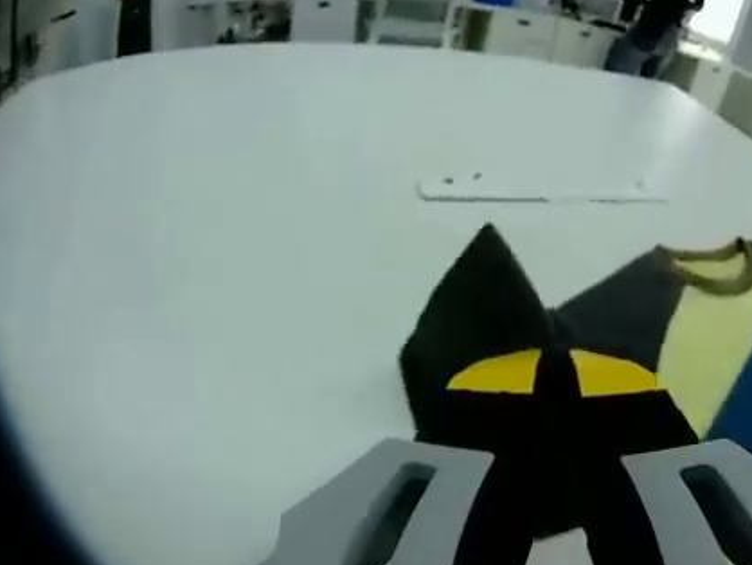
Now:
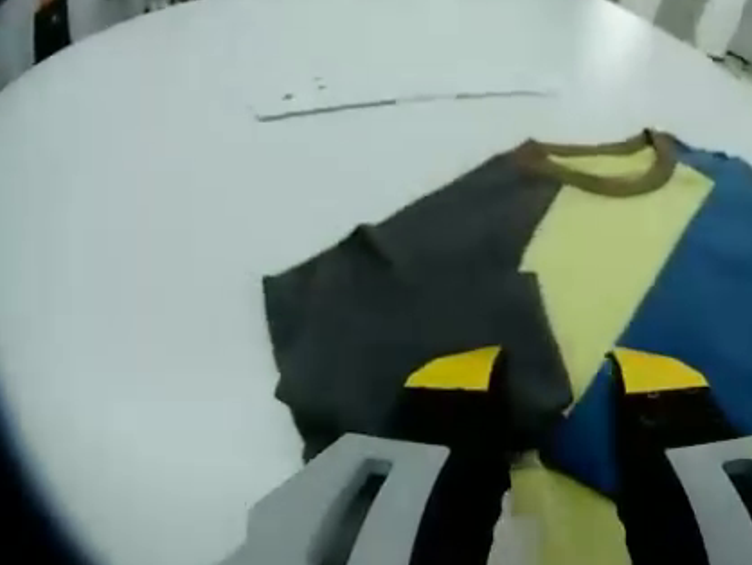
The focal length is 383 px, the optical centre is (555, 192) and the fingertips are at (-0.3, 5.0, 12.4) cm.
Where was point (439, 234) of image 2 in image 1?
[603, 320]
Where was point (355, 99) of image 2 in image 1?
[511, 194]
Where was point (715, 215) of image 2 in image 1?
out of view
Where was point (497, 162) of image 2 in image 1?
[639, 264]
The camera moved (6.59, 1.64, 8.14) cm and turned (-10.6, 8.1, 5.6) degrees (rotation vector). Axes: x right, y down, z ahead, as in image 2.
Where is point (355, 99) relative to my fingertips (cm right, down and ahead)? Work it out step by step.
Same point in image 1: (511, 194)
Lens distortion: too large to triangulate
Depth ≈ 28.3 cm
Right of the camera ≈ -16.8 cm
Down from the camera ≈ -7.8 cm
From the fingertips = (right, down, depth) - fingertips = (-16.8, -7.8, 28.3) - (-0.3, 5.0, 12.4) = (-16.5, -12.8, 15.9) cm
Would the fingertips close on that exact spot? no
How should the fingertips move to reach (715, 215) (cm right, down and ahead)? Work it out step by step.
Same point in image 1: out of view, so can't triangulate
Depth ≈ 26.9 cm
Right of the camera ≈ 11.9 cm
Down from the camera ≈ 1.7 cm
From the fingertips = (right, down, depth) - fingertips = (11.9, 1.7, 26.9) - (-0.3, 5.0, 12.4) = (12.2, -3.3, 14.5) cm
Would the fingertips close on that exact spot? no
